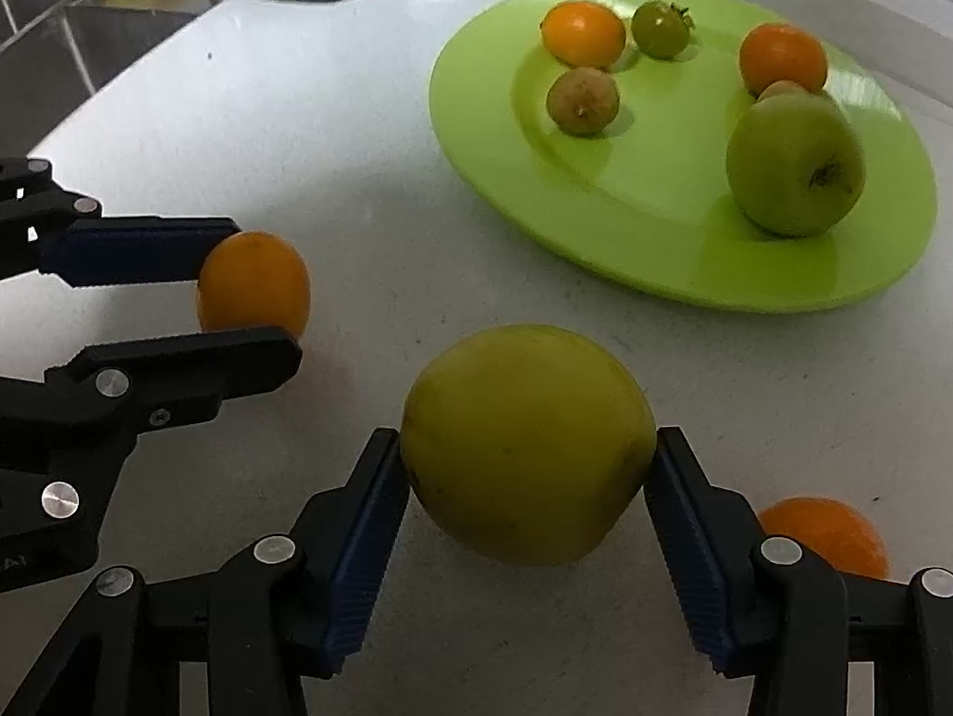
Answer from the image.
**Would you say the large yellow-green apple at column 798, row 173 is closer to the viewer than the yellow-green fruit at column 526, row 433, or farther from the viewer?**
farther

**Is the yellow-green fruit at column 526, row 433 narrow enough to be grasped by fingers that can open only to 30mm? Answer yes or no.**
No.

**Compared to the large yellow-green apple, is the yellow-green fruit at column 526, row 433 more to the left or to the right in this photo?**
left

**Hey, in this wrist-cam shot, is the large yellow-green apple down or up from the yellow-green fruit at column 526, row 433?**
up

